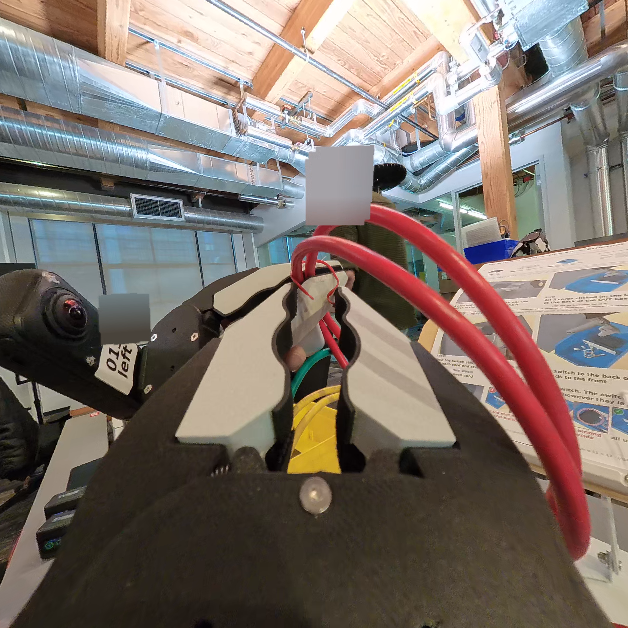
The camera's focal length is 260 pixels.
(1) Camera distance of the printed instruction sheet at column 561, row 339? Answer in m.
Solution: 0.346 m
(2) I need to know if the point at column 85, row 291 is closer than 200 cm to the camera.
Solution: no
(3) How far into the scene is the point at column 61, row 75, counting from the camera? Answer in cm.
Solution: 180.3 cm
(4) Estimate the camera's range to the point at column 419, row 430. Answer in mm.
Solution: 65 mm
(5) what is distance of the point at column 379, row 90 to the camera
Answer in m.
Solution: 3.017 m
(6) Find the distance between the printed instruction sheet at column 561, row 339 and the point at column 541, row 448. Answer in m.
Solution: 0.387 m
